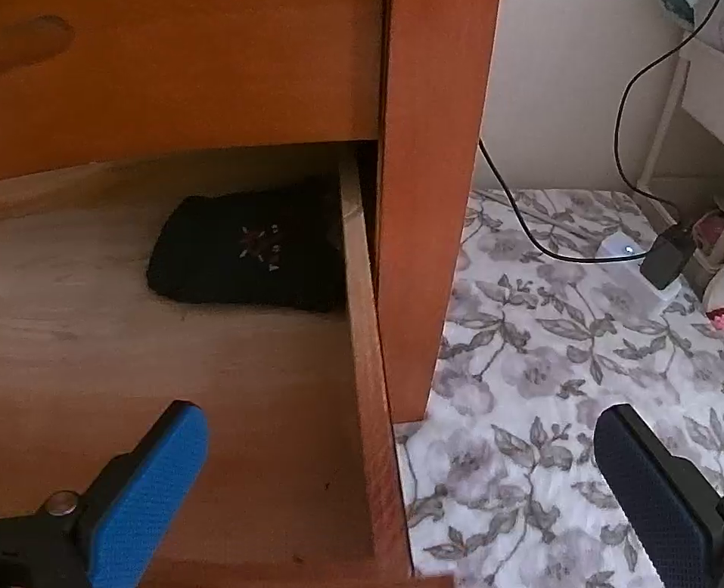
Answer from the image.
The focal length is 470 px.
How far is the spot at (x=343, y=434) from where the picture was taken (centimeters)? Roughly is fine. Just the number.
22
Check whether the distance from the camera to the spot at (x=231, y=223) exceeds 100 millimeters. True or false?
true
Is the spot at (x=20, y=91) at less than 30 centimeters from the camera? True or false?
true
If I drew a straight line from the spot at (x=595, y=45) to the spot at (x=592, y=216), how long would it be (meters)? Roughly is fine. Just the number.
0.24
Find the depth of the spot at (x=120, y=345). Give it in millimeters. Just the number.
254
